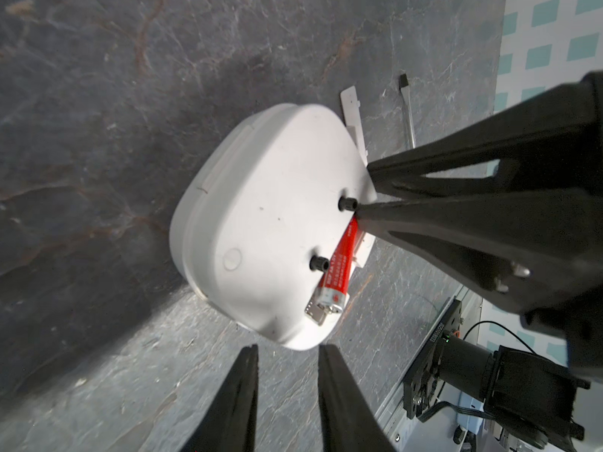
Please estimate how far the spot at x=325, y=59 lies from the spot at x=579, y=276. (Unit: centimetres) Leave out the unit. 14.3
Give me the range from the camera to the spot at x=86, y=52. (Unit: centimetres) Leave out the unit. 7.4
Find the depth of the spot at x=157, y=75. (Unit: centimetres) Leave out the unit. 8.9
